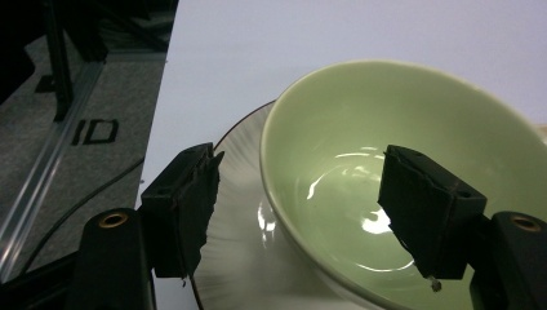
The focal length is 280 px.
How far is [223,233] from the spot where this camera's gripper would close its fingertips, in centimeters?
6.1

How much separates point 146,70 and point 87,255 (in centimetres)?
128.0

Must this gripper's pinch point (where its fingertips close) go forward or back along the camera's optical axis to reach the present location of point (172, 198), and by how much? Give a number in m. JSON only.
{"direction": "back", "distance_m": 0.045}

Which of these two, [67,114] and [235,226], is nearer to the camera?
[235,226]

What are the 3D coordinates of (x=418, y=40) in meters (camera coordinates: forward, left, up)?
(0.283, -0.147, 0.116)

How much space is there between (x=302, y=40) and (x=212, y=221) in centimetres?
20.5

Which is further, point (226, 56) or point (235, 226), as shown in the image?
point (226, 56)

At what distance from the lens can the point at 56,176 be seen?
0.881 meters

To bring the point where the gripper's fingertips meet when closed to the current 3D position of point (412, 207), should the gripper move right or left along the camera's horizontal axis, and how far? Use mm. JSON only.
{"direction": "right", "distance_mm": 33}

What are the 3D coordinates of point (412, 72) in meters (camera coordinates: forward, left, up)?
(0.146, -0.072, 0.043)

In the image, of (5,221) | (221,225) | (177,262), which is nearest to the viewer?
(177,262)

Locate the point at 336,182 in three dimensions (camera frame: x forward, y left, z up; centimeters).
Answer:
(17.9, -4.0, -1.8)

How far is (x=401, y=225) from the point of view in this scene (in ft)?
0.296

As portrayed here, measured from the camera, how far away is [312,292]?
0.469 ft

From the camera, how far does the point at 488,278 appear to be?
0.213ft

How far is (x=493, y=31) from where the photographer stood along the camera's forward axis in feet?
0.969

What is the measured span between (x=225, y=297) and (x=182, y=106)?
5.83 inches

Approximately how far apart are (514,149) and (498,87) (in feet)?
0.491

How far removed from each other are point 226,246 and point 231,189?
32 mm

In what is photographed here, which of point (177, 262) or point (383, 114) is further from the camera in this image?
point (383, 114)

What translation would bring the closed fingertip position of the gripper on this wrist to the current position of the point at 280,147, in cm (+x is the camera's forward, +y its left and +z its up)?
(2.3, 0.6, 1.1)

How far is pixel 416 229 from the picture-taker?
83 mm

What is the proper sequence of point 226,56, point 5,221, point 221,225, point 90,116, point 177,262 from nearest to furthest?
point 177,262, point 221,225, point 226,56, point 5,221, point 90,116

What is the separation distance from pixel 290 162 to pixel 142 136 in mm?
948

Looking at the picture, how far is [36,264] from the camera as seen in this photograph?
73.2 centimetres

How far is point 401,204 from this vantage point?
0.296ft

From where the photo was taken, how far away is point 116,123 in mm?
1006
